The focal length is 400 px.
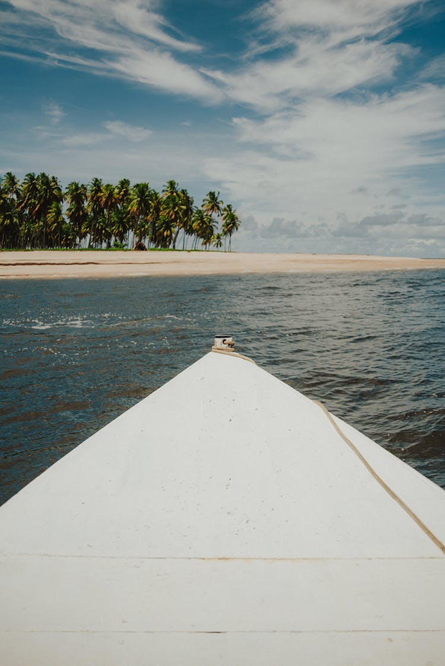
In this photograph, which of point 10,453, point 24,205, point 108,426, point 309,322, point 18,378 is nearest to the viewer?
point 108,426

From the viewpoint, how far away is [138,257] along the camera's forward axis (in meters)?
44.8

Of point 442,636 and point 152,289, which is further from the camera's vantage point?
point 152,289

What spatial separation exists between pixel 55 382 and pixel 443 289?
81.6 feet

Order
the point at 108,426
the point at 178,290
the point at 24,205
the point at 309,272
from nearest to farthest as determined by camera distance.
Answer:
the point at 108,426 < the point at 178,290 < the point at 309,272 < the point at 24,205

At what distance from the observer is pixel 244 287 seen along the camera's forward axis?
25.8 m

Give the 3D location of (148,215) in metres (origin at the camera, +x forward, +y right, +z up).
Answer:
(69.06, -12.89, 20.33)

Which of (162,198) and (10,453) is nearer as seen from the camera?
(10,453)

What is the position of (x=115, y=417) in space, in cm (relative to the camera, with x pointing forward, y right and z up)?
(549, -147, -116)

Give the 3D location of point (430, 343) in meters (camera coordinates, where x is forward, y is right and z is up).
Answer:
(10.11, 5.27, -0.27)

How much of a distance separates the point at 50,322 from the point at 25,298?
7464mm

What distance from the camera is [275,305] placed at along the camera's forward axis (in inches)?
696

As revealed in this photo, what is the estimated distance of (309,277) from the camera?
3369 cm

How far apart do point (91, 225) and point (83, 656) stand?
8132 centimetres

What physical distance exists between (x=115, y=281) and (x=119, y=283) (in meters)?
1.02

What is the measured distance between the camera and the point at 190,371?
3932 mm

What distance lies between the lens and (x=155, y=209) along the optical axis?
69.1m

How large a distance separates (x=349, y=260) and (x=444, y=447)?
5025 cm

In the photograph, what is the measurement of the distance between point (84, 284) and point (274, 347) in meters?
19.9

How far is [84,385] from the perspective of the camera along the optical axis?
680cm

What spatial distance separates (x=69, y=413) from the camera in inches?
220

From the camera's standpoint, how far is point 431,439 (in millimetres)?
4887

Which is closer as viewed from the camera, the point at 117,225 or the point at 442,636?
the point at 442,636
